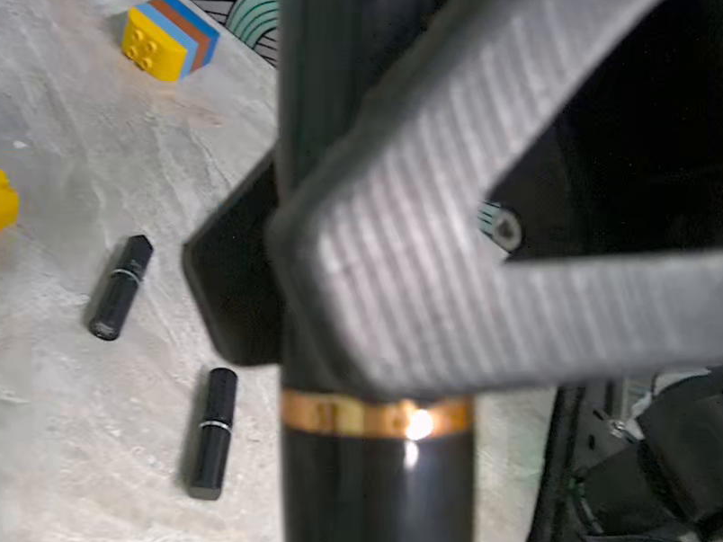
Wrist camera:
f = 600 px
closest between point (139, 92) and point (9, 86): point (9, 86)
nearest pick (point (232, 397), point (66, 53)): point (232, 397)
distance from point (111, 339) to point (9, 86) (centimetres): 23.2
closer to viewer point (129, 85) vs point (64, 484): point (64, 484)
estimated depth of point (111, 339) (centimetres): 36.4
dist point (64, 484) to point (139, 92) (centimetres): 35.0
